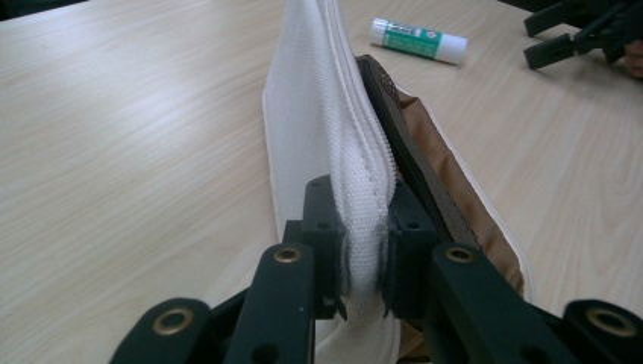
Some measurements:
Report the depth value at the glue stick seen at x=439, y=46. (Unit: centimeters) ~33.3 centimeters
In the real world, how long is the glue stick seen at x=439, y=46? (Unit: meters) ~0.097 meters
